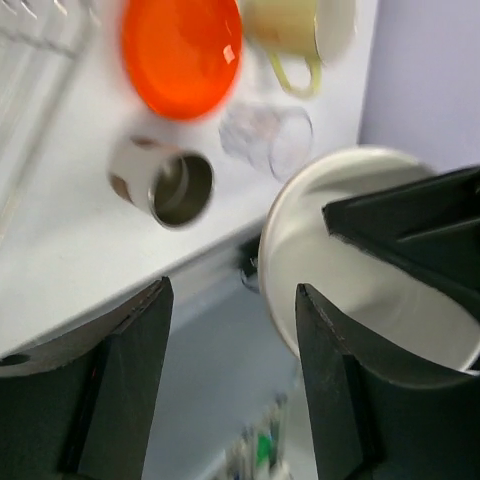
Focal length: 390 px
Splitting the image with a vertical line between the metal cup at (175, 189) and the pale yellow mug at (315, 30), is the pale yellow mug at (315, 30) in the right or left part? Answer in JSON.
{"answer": "right"}
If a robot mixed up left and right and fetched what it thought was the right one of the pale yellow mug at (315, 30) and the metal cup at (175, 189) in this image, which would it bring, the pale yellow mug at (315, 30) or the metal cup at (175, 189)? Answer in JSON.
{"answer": "the metal cup"}
